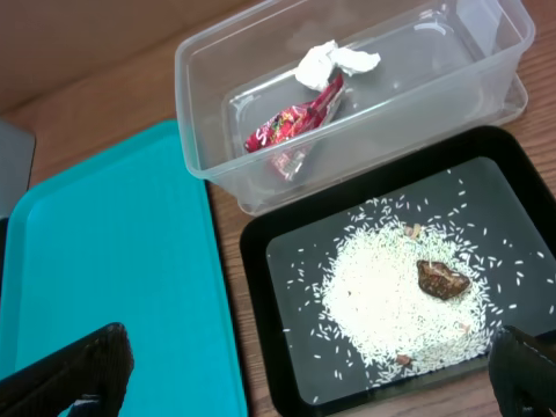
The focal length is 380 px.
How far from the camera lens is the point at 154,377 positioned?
39.8 cm

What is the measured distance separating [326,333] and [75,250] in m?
0.35

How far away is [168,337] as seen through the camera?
0.41 metres

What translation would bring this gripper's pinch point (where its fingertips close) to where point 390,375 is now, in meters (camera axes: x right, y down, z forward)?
(0.089, 0.109, 0.219)

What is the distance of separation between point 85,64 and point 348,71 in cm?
46.0

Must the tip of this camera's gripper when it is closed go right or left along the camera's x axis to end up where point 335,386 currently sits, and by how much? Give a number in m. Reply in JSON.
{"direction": "right", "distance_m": 0.044}

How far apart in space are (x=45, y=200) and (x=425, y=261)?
0.53 meters

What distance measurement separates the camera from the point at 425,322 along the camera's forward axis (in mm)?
317

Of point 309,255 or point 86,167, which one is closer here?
point 309,255

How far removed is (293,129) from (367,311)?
0.20 m

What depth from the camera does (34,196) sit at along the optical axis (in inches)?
22.40

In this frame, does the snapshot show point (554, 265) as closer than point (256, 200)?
Yes

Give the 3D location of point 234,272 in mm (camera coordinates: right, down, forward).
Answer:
(-46, 69, 412)

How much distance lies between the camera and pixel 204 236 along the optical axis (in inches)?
17.36

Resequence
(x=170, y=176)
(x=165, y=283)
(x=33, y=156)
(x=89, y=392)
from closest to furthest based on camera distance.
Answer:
(x=89, y=392), (x=165, y=283), (x=170, y=176), (x=33, y=156)

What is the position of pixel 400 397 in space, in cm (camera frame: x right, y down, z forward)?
(10.2, 15.8, 30.4)

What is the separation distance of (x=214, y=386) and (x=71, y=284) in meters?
0.24

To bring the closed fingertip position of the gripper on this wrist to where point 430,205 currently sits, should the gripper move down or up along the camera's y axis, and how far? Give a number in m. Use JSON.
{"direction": "up", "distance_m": 0.037}

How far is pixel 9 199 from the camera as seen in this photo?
1.866 ft

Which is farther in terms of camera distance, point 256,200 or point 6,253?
point 6,253

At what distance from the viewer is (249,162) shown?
335 mm

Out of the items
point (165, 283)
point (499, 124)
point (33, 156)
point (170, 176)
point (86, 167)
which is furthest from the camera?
point (33, 156)

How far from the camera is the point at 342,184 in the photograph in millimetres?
359

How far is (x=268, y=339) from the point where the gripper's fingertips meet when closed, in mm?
261

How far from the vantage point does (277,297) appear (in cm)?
38.2

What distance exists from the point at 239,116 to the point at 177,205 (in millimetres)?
137

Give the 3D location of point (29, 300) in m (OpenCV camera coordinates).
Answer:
(-0.316, 0.118, 0.504)
